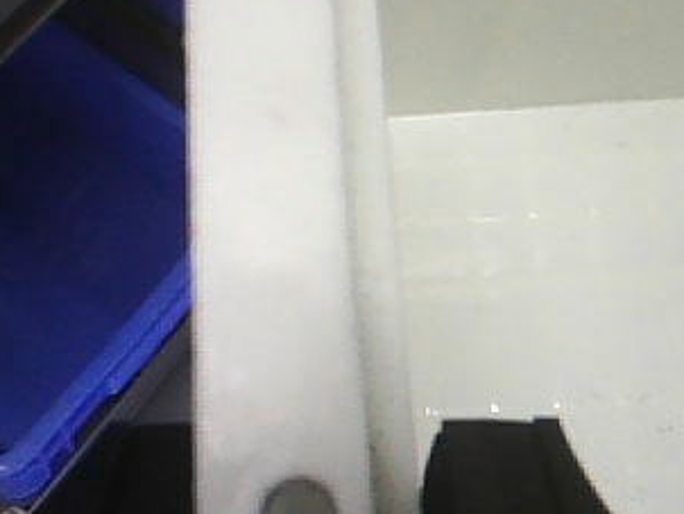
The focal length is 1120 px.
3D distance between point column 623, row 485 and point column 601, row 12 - 5 inches
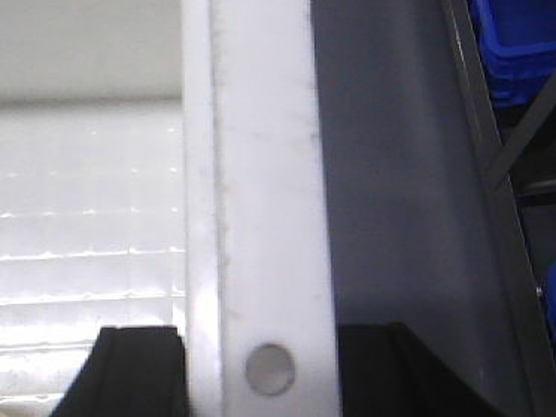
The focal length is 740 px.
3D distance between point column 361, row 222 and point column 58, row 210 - 35 inches
